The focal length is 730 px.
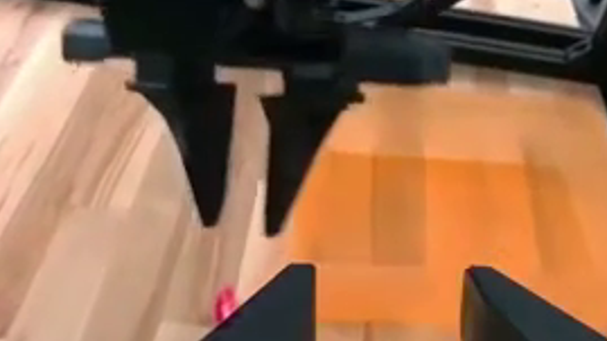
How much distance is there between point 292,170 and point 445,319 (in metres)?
0.198

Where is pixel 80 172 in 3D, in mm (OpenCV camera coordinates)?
(-170, 2, 566)

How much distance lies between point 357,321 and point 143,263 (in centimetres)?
15.3

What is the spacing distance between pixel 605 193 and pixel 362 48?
0.330 metres

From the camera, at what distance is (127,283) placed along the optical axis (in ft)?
1.624

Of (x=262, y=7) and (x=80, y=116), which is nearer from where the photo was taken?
(x=262, y=7)

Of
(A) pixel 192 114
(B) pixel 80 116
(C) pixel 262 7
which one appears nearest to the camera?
(C) pixel 262 7

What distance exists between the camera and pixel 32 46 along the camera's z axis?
2.212 feet

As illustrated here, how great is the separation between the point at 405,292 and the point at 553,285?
0.347 feet

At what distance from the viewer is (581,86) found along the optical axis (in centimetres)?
72.4

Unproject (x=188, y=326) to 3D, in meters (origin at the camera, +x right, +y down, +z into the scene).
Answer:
(-0.074, 0.101, 0.476)

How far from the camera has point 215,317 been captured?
483mm

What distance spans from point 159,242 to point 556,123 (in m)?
0.346

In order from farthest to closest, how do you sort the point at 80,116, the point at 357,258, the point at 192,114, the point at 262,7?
the point at 80,116 > the point at 357,258 > the point at 192,114 > the point at 262,7

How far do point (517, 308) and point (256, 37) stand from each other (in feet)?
0.720

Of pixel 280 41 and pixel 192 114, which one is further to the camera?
pixel 192 114

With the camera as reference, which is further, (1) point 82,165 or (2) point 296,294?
(1) point 82,165

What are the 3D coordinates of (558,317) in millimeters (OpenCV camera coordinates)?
(31, 18, 86)

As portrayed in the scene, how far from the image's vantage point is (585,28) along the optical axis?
778 mm

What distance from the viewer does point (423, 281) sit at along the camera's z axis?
1.519 feet

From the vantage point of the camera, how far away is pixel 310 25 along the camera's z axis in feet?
0.933

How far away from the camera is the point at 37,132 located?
0.592 metres

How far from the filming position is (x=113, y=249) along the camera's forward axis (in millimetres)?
514
